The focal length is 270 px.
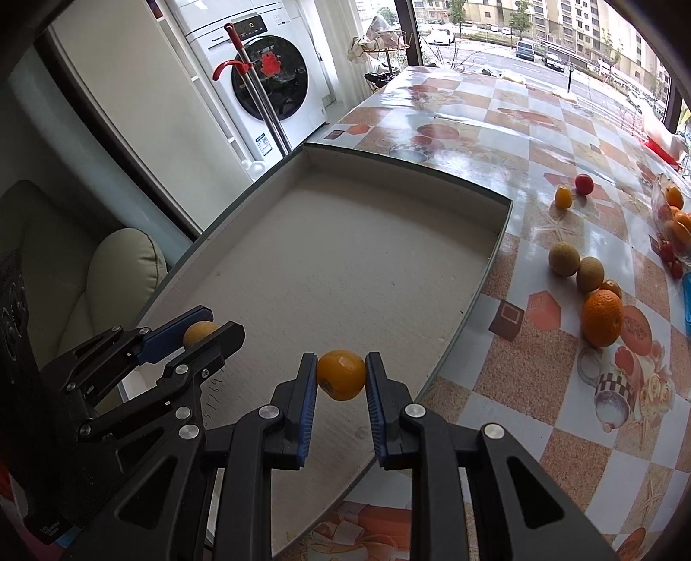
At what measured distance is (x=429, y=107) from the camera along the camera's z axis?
29.6 cm

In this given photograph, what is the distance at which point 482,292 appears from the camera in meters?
0.162

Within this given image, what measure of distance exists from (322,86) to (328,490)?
6.270ft

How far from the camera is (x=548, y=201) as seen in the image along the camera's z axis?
0.180m

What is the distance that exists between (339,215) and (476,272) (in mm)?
123

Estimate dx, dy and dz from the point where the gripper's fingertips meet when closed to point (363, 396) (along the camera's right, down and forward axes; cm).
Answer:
(1.4, 2.4, 2.0)

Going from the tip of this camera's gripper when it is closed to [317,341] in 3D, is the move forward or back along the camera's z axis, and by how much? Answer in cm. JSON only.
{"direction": "forward", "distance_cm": 4.5}

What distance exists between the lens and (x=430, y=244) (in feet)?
0.616

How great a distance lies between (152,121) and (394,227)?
712 mm

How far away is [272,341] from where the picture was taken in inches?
7.16

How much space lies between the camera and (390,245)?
0.195 metres

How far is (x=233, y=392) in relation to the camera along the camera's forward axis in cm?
16.9

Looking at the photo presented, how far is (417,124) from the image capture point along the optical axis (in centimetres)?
27.8

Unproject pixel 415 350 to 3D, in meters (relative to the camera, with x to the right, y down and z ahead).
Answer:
(0.047, 0.034, 0.156)

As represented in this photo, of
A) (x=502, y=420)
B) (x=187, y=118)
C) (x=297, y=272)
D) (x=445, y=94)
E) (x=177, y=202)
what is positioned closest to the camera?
(x=502, y=420)

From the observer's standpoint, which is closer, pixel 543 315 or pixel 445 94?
pixel 543 315

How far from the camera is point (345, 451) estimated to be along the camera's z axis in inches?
5.40

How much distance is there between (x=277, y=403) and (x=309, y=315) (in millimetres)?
101

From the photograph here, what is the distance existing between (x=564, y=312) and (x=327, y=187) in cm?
23.4

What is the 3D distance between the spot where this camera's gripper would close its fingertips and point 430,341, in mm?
63

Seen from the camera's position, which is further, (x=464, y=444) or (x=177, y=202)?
(x=177, y=202)

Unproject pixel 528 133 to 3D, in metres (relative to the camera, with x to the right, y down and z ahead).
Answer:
(0.247, -0.209, 0.230)

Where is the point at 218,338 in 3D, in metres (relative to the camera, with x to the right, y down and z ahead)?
(-0.066, 0.024, 0.135)

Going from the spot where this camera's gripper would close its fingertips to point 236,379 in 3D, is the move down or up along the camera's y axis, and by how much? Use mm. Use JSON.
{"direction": "down", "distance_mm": 23}

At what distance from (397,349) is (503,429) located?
0.097 metres

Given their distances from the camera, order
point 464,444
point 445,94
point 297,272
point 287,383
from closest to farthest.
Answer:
point 464,444
point 287,383
point 297,272
point 445,94

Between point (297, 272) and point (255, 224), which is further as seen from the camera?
point (255, 224)
